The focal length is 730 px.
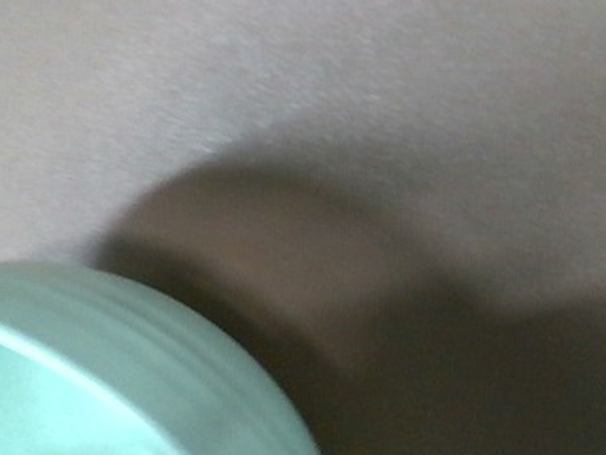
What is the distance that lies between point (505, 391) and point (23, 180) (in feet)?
0.414

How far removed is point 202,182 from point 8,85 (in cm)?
5.6

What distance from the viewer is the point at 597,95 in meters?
0.118

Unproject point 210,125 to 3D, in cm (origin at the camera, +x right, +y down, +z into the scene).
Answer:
(-1.9, -2.1, 15.5)

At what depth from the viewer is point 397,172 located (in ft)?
0.456

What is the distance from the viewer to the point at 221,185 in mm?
158

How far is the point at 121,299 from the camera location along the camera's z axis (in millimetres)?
134

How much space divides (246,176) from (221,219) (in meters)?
0.013

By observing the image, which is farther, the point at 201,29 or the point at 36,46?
the point at 36,46

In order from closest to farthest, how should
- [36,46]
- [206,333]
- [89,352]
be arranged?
[89,352], [206,333], [36,46]

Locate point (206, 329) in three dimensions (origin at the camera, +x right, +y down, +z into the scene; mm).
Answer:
(-19, 20, 144)

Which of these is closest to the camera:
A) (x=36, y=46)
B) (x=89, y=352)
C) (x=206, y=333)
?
(x=89, y=352)

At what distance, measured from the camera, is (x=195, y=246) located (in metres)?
0.167

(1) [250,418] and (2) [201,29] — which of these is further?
(2) [201,29]

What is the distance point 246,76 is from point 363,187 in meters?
0.032

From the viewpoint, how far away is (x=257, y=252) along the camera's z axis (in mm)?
160

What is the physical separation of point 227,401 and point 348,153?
0.052 m

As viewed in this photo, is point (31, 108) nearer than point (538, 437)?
No

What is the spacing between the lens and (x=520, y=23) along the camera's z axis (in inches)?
4.75

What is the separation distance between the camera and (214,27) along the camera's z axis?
14.7cm

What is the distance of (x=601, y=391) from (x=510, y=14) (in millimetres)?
70

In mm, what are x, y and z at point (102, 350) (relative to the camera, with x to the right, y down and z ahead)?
(-32, 20, 117)

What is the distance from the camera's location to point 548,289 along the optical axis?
132 mm
